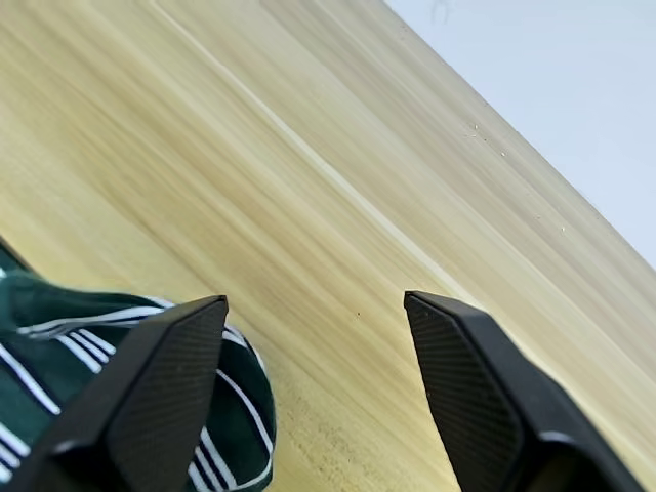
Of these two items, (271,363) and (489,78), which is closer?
(271,363)

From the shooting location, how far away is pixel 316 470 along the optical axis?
5.22 inches

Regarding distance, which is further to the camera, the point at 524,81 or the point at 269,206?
the point at 524,81

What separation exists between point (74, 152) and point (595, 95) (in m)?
0.488

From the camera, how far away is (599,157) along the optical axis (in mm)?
378

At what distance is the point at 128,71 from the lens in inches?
7.07

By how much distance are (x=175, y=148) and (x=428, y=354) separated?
16.6 centimetres

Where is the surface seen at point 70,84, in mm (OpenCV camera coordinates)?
(-134, -93, 159)

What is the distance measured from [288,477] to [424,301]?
0.095 m

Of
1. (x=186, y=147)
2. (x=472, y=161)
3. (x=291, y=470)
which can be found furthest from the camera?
(x=472, y=161)

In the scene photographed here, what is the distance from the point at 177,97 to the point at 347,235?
0.432 feet

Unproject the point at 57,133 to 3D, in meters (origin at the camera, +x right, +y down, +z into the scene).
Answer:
(-0.129, -0.062, 0.147)

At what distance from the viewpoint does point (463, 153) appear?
34.6 cm

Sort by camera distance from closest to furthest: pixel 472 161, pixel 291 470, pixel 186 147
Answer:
pixel 291 470
pixel 186 147
pixel 472 161

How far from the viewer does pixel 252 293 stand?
15.6 centimetres

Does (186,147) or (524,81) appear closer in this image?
(186,147)

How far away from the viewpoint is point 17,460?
3.74 inches

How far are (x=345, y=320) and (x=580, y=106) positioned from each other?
1.325ft

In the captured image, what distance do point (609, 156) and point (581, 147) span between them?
32 millimetres

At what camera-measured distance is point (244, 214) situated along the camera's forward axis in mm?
173

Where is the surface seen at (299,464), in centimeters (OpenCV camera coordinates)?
(-1.2, 8.4, 13.0)

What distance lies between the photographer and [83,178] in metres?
0.143

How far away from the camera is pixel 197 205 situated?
162mm
